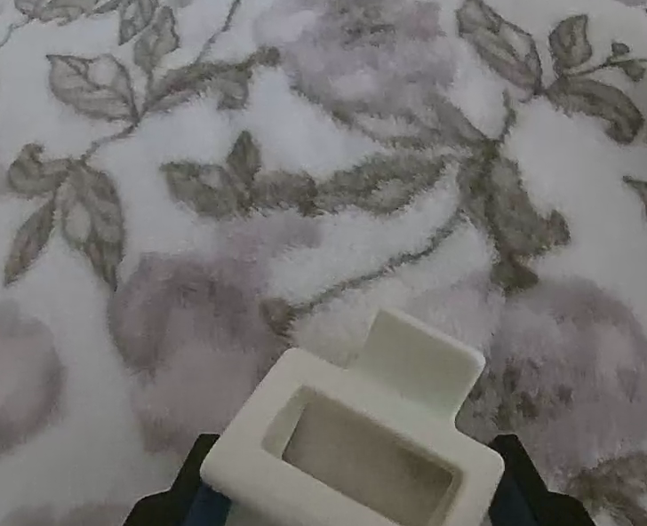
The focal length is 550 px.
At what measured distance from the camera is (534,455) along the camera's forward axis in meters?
0.12

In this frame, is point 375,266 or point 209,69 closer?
point 375,266

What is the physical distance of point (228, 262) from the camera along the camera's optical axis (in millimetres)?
142

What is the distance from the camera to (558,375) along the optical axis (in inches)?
4.87

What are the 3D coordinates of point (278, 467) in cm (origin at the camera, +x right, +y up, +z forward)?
(-0.8, -3.6, 9.2)

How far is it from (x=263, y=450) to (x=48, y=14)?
8.20 inches

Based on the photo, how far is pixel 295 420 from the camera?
0.11 metres

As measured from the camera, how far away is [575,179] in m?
0.15

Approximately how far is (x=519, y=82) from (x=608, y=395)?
10.2cm

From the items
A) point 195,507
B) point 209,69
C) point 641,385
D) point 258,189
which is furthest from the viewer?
point 209,69

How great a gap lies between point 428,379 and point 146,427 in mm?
71

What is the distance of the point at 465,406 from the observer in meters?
0.12

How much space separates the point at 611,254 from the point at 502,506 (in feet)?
0.26

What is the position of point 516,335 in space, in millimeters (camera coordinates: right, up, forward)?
(48, -18, 129)

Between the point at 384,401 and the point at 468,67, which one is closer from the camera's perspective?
the point at 384,401

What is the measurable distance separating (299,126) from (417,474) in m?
0.10

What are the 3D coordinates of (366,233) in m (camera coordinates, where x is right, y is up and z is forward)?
(0.011, 0.008, 0.143)

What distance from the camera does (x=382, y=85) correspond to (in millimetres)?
164

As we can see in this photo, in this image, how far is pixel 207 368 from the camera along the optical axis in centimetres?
13.1

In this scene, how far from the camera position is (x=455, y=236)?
0.14 m

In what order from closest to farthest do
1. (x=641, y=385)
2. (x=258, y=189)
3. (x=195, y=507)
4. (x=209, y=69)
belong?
1. (x=195, y=507)
2. (x=641, y=385)
3. (x=258, y=189)
4. (x=209, y=69)

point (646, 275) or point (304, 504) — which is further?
point (646, 275)

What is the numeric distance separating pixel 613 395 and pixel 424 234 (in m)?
0.07
